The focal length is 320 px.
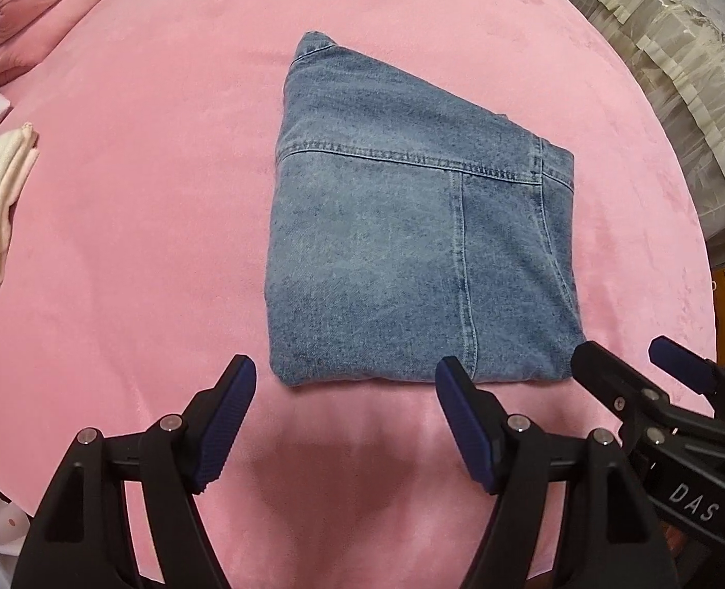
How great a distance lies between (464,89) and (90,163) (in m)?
0.486

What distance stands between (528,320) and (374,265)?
14.5cm

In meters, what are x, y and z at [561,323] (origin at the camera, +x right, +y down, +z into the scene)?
(0.187, 0.029, 0.255)

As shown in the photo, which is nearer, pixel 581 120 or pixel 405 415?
pixel 405 415

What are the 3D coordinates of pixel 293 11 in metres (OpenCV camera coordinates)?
(-0.103, -0.437, 0.335)

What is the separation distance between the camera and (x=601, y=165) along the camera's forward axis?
315 mm

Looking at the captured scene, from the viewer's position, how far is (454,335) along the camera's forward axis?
244 millimetres

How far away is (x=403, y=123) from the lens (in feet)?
0.912

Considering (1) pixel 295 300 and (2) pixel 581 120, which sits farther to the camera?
(2) pixel 581 120

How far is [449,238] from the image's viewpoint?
26.0 cm

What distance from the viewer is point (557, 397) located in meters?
0.253

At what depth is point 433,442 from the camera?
0.778 feet

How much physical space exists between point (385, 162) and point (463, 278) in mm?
124

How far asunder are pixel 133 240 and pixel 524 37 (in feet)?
2.188

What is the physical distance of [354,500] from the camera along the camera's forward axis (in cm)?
22.3

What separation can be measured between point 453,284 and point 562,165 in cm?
21.1

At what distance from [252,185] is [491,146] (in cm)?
24.6

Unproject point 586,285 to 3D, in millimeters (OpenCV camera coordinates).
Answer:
(236, -7, 274)

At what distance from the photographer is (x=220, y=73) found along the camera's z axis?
0.299m

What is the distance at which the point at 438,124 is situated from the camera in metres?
0.281
